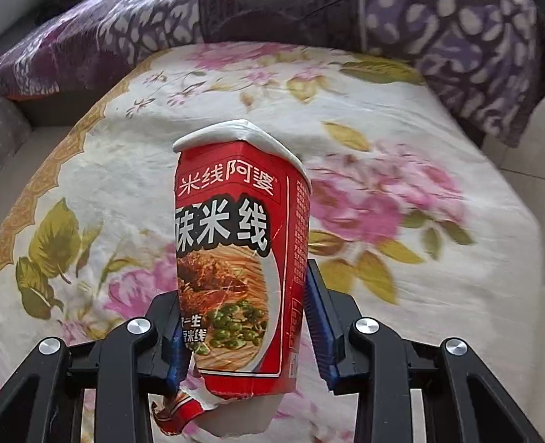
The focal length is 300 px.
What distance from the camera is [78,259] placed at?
0.855ft

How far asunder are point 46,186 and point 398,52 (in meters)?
0.52

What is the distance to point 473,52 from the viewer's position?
0.953 ft

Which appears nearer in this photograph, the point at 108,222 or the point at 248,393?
the point at 248,393

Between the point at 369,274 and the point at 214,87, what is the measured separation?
0.908 ft

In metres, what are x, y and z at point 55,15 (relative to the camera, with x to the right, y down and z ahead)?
(-1.103, -1.026, 0.981)

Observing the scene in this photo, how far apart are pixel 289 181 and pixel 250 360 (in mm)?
57

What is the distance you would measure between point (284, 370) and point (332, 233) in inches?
5.90

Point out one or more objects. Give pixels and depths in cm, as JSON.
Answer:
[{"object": "red instant noodle cup", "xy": [240, 262], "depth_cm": 8.1}]

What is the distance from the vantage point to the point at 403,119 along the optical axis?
0.883 feet

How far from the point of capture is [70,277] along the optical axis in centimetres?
25.2

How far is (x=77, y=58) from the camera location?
1.845 feet

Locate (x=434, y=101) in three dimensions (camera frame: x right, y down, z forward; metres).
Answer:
(0.192, -0.135, 0.300)

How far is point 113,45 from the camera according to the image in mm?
504

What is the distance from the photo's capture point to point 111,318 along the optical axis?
8.79 inches

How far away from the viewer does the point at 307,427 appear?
0.527 feet

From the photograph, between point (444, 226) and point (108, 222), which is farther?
point (108, 222)

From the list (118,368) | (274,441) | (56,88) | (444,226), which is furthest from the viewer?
(56,88)
